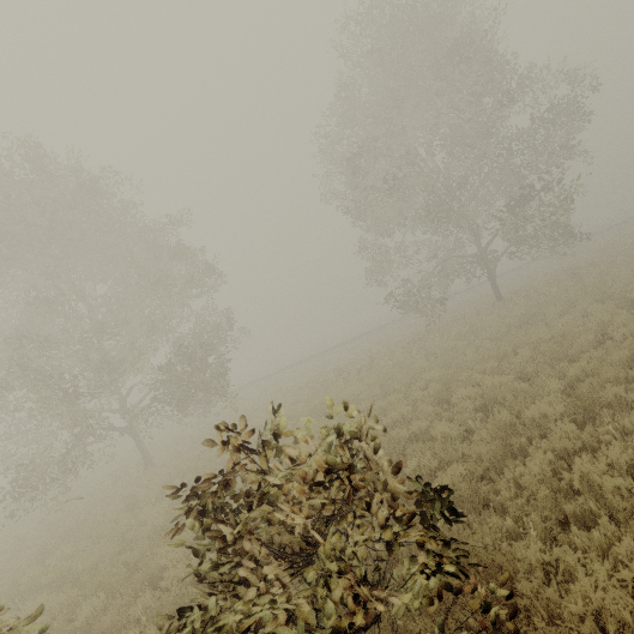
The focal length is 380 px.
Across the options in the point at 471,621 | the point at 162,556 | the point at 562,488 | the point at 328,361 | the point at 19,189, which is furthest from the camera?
the point at 328,361

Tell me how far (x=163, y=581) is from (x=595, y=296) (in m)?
16.6

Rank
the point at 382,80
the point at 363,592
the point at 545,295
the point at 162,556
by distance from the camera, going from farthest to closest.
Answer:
the point at 382,80 → the point at 545,295 → the point at 162,556 → the point at 363,592

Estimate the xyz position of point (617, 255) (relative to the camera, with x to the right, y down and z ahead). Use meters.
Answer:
(18.23, -3.75, 23.02)

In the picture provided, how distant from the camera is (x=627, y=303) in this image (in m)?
12.4

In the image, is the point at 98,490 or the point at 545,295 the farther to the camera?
the point at 545,295

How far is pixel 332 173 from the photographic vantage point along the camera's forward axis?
2455 centimetres

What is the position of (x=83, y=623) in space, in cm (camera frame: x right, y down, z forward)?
(-435, 569, 749)

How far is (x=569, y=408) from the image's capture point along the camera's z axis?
24.3 feet

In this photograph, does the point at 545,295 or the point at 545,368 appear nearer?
the point at 545,368

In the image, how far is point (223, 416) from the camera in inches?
1080

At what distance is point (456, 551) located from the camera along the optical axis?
3.29 meters

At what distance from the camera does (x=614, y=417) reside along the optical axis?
7.12 m

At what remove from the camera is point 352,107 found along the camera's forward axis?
814 inches

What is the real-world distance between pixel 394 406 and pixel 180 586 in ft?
22.7

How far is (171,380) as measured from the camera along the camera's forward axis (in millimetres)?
18290

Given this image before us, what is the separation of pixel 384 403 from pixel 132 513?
912 cm

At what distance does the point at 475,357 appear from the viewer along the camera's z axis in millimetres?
13481

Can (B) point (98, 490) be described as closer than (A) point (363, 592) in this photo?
No

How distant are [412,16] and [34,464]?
26230mm

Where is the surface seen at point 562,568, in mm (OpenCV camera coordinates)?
(2670, 2718, 4321)

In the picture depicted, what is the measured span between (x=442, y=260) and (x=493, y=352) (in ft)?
42.6

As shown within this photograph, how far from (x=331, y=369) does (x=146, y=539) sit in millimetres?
16942
